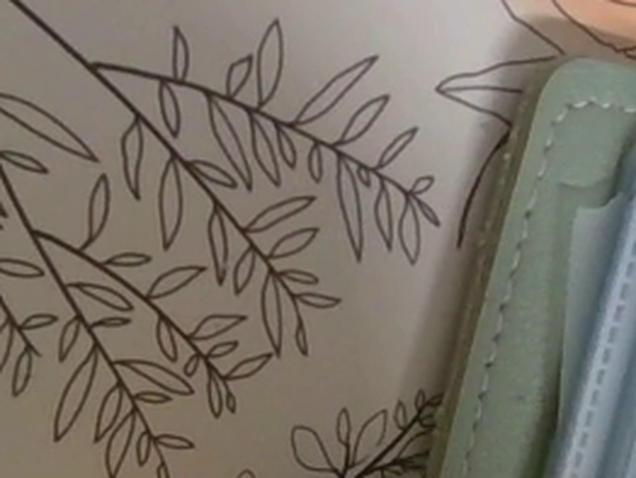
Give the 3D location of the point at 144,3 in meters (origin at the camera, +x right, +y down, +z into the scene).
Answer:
(-0.014, -0.019, 0.076)

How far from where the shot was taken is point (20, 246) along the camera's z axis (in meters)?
0.078

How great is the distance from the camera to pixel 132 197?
0.260 ft

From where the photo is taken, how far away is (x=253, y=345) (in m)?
0.085

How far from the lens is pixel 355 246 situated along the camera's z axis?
86mm

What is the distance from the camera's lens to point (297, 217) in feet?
0.275

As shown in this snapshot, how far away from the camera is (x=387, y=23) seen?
82 mm

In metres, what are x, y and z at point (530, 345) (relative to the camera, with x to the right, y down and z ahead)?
(0.020, 0.010, 0.090)

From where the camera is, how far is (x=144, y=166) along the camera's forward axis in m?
0.079

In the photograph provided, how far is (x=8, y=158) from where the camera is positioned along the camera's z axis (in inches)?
2.99

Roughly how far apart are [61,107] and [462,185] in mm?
36

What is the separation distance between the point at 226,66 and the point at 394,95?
0.015 metres

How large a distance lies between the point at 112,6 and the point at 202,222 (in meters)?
0.019

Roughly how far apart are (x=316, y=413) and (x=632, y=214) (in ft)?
0.115

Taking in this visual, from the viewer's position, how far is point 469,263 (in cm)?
9.0

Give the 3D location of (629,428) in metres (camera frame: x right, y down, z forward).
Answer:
(0.030, 0.018, 0.090)
